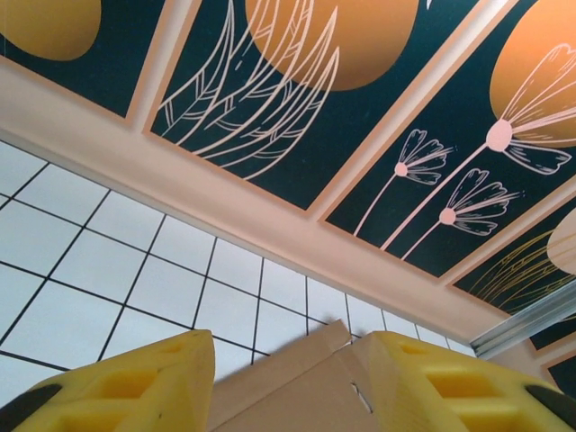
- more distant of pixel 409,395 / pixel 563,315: Pixel 563,315
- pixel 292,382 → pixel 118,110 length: 50.5 cm
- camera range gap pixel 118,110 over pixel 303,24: 8.1 cm
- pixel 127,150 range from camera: 60.4 cm
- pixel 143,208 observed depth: 61.6 cm
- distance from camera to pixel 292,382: 54.2 cm
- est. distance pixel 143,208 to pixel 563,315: 91.7 cm
